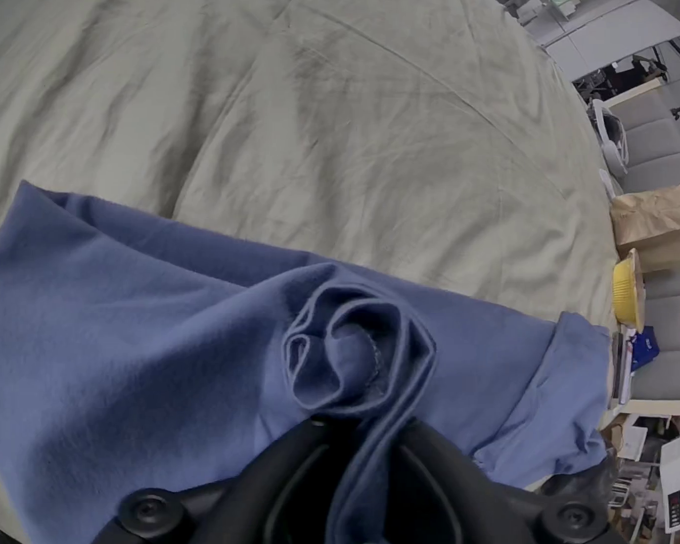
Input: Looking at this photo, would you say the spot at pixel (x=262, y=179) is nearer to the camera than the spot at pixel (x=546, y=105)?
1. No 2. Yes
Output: 2
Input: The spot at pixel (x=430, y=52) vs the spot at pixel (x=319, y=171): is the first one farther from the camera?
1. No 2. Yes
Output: 2
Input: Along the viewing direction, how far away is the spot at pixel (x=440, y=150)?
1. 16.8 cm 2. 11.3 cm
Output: 1
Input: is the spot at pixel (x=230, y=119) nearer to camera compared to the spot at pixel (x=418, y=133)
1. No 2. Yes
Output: 2
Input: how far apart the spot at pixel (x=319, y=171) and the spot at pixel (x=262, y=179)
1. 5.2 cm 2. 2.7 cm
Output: 2
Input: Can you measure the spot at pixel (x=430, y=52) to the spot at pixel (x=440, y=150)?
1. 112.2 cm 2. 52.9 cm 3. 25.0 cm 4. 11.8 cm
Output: 4
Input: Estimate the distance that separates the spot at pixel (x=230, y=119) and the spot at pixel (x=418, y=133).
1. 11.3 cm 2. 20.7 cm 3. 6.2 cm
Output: 1
